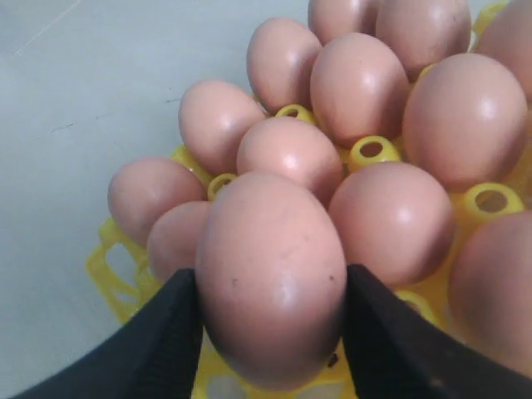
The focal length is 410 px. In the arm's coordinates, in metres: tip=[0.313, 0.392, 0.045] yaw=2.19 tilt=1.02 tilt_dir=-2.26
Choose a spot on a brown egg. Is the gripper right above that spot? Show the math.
Brown egg: at (271, 278)
Going straight down, the gripper lands at: (270, 298)
Error right in the image: about 0.010 m
Error up in the image: about -0.006 m (measured parallel to the ground, though from here the point appears above the landing spot)
Image right, in the arm's axes = (cos(yaw), sin(yaw)) = (cos(2.19), sin(2.19)) = (-0.580, 0.814)
Image up, in the arm's axes = (-sin(yaw), cos(yaw)) = (-0.814, -0.580)
Move = error right * image right + error up * image up = 0.010 * (-0.580, 0.814) + (-0.006) * (-0.814, -0.580) = (-0.001, 0.012) m
New position = tip + move = (0.313, 0.392) + (-0.001, 0.012) = (0.312, 0.404) m
Distance to move = sqrt((-0.001)^2 + 0.012^2) = 0.012 m
Lined up (within 0.02 m)? 0.012 < 0.02, so yes
